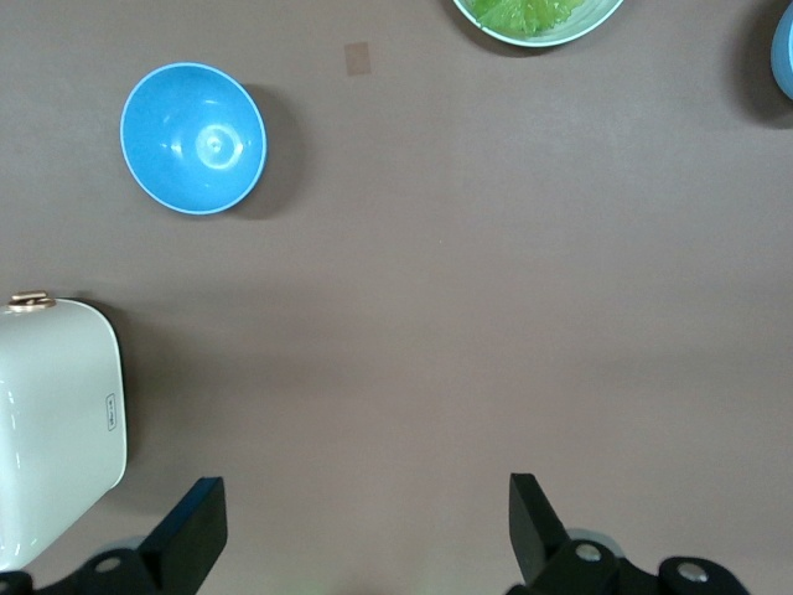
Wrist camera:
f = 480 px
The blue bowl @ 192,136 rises 5.5cm from the table.
